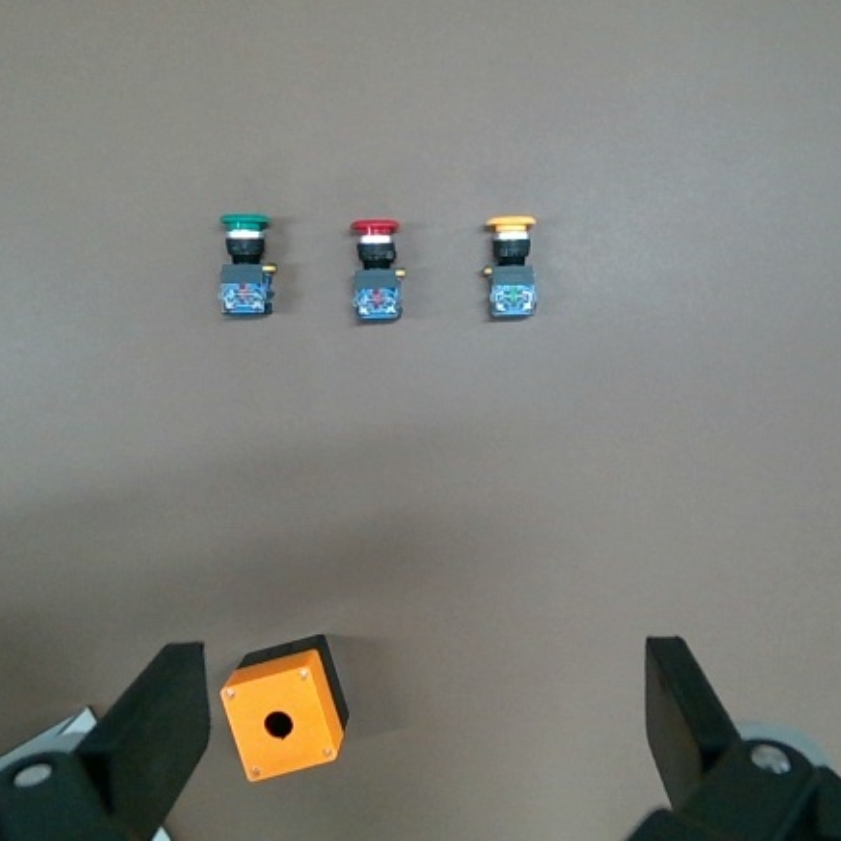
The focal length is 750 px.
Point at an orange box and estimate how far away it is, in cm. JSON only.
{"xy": [284, 701], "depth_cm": 57.6}
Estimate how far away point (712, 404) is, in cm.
61.5
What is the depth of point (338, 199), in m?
0.605
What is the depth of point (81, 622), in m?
0.634
